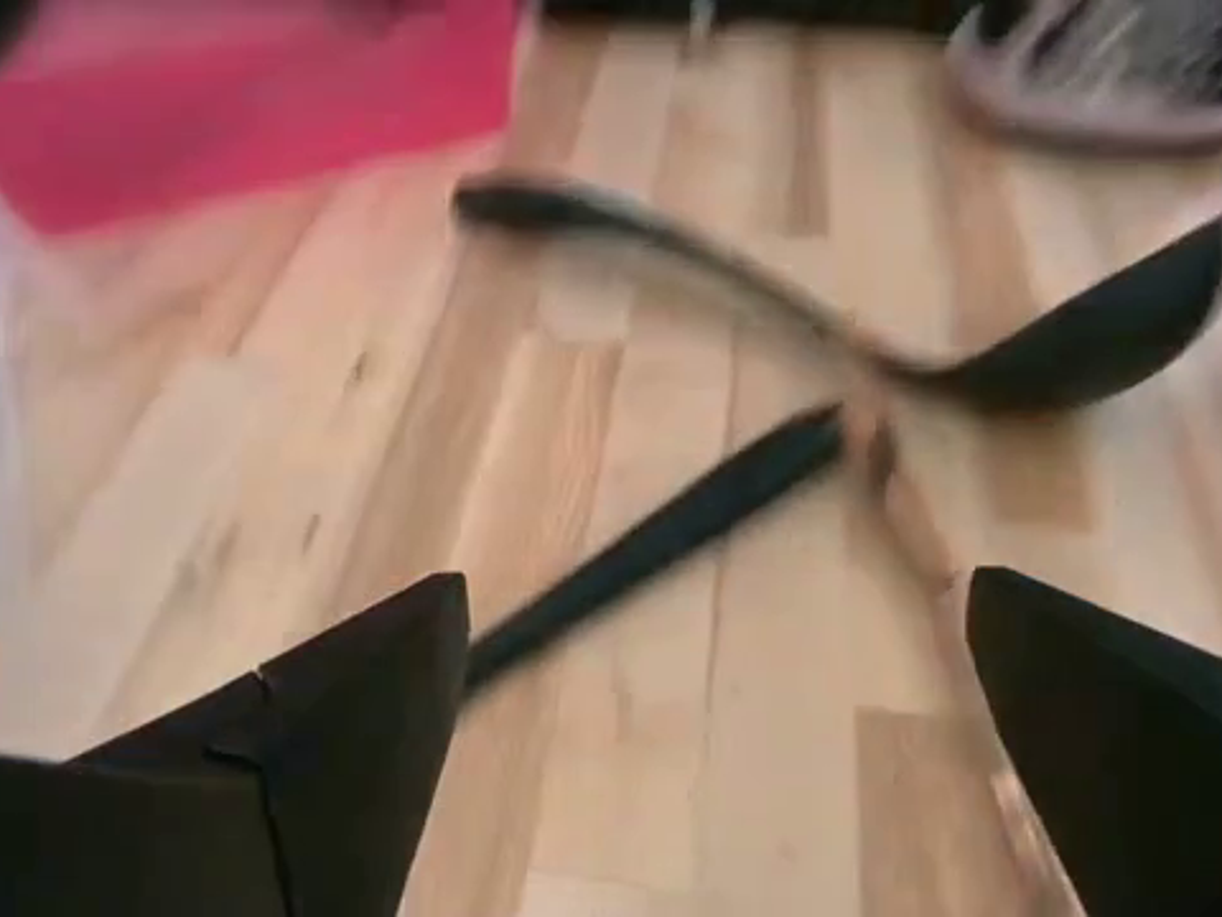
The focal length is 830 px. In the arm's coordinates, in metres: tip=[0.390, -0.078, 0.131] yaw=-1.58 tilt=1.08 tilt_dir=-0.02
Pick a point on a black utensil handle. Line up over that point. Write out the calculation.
Black utensil handle: at (793, 454)
Spot straight below the gripper: (684, 895)
Error right in the picture ≈ 0.041 m
Error up in the picture ≈ 0.138 m
Picture right, in the arm's axes = (cos(yaw), sin(yaw)) = (cos(-1.58), sin(-1.58)) = (-0.009, -1.000)
Picture up, in the arm's axes = (-sin(yaw), cos(yaw)) = (1.000, -0.009)
Move = error right * picture right + error up * picture up = 0.041 * (-0.009, -1.000) + 0.138 * (1.000, -0.009) = (0.138, -0.042) m
New position = tip + move = (0.390, -0.078) + (0.138, -0.042) = (0.528, -0.120) m
Length of the move = sqrt(0.138^2 + (-0.042)^2) = 0.144 m
Lined up to begin with (within 0.02 m)? 0.144 >= 0.02, so no
